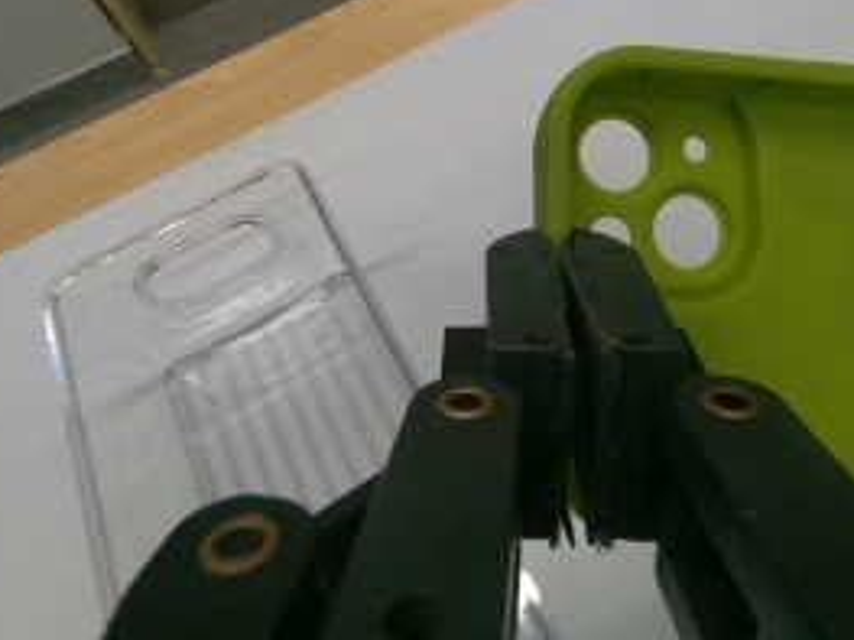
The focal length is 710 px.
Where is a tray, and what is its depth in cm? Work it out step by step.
Pixel: (232, 365)
Endpoints: (75, 447), (371, 299)
Apparent span = √((371 - 75)² + (447 - 299)²) = 331 px
Physical span ≈ 13.6 cm
Distance = focal length × physical span / apparent span = 710 × 13.6 / 331 = 29.2 cm
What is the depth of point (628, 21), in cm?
37.7
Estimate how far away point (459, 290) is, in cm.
30.2
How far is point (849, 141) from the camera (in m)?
0.105
